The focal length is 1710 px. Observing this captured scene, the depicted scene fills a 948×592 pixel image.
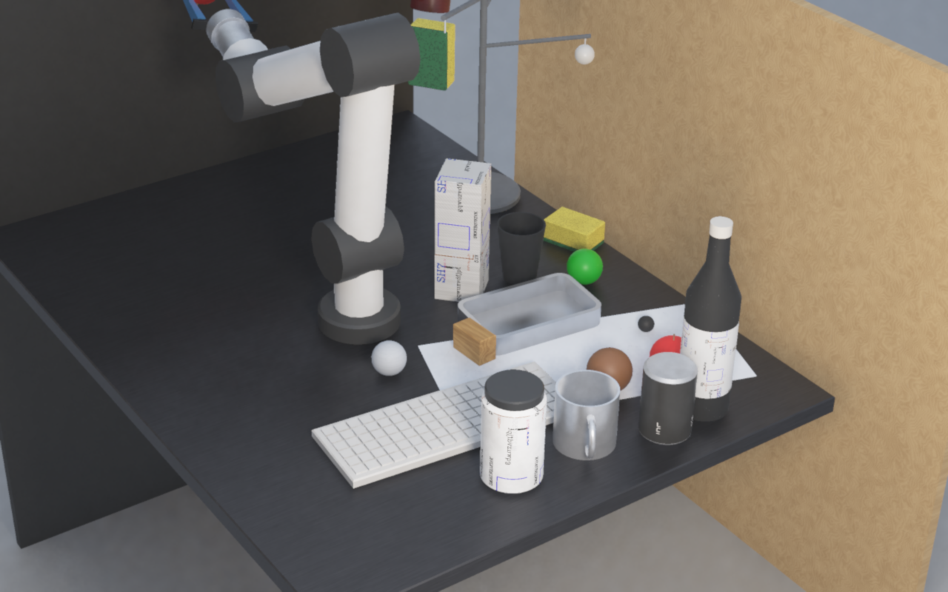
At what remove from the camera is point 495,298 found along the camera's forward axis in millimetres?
2628

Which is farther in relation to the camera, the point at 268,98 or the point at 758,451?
the point at 758,451

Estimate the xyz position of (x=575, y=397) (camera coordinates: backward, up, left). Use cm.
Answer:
(-236.8, -14.0, -14.1)

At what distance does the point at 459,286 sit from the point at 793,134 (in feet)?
1.990

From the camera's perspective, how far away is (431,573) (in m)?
2.124

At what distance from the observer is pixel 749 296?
2986 millimetres

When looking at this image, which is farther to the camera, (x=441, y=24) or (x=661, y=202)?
(x=661, y=202)

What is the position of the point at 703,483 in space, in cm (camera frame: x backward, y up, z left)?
(-326.9, -35.9, -43.8)

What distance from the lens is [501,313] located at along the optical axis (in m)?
2.626

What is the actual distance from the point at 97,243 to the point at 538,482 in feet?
3.072

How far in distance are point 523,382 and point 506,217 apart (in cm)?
53.8

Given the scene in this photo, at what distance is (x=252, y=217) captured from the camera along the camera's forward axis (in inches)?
113.06

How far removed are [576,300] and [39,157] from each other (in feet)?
3.022

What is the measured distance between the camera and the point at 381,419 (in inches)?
93.05

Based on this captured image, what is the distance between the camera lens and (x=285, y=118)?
10.085ft

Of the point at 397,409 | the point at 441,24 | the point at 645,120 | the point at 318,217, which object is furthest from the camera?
the point at 645,120

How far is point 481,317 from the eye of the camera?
8.576ft

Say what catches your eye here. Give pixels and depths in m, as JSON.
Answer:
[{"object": "sponge", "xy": [435, 54], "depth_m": 2.630}, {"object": "ball", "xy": [646, 323], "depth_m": 2.576}]
